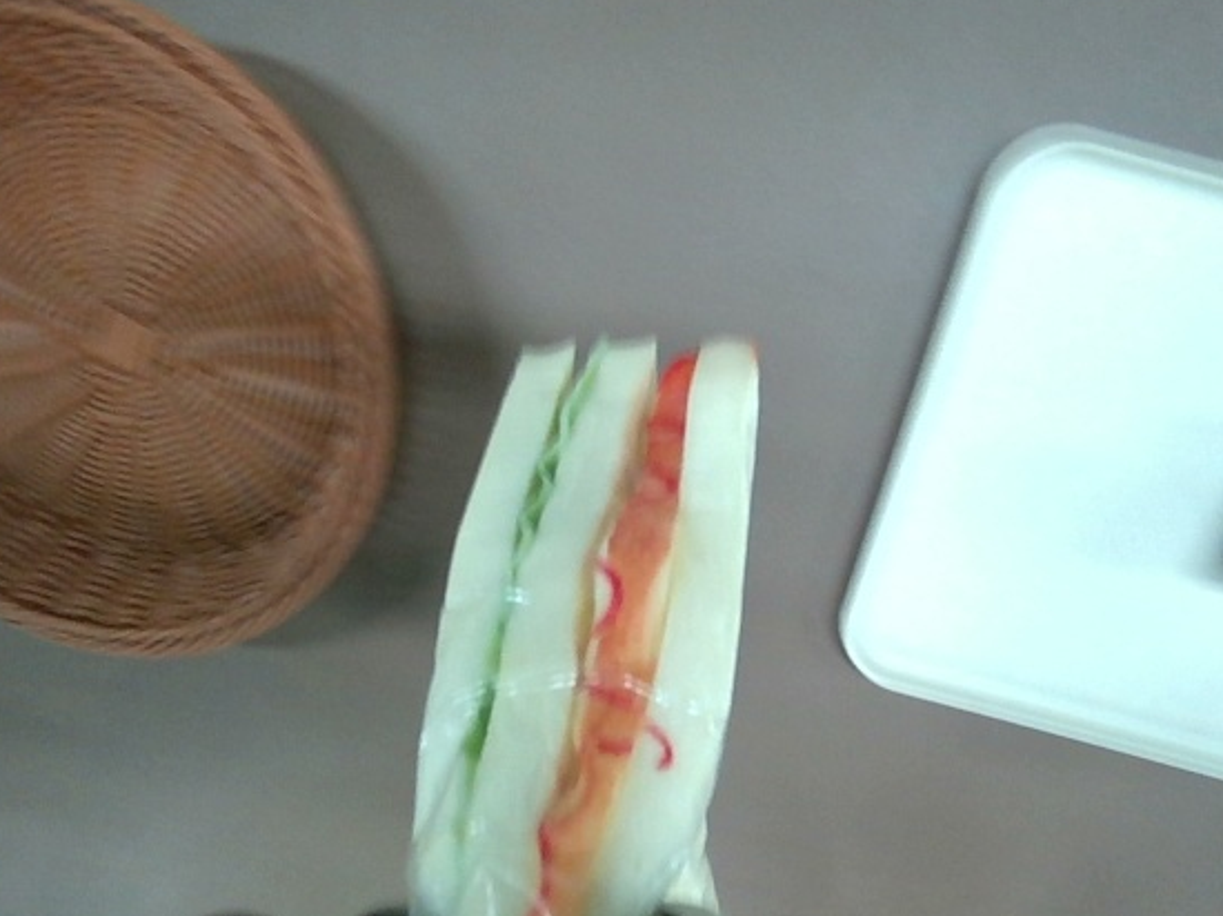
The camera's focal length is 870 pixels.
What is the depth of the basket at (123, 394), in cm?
38.0
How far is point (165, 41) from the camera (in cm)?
33.5
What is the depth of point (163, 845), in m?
0.521
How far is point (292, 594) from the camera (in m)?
0.399
